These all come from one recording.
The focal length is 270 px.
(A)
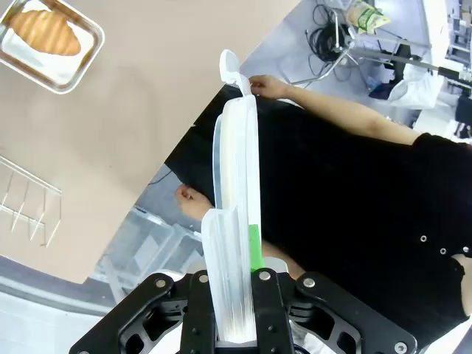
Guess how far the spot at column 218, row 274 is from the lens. About 9.6 cm.
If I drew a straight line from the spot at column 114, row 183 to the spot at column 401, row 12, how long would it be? 254.0 cm or so.
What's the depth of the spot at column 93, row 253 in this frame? Looks like 55.1 cm.
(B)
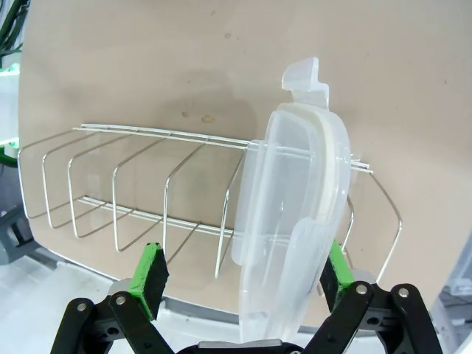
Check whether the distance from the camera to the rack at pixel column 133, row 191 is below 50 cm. Yes.
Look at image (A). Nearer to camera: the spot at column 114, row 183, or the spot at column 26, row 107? That's the spot at column 26, row 107.
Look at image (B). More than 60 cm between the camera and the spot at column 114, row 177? No.
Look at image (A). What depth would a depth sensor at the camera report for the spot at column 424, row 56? The spot at column 424, row 56 sits about 181.0 cm away.
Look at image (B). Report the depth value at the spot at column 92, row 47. 23.3 cm, roughly.
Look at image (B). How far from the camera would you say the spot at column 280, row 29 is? Its depth is about 20.3 cm.
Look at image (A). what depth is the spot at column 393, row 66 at That's 234.6 cm.
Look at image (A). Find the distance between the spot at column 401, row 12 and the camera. Looks like 168.3 cm.
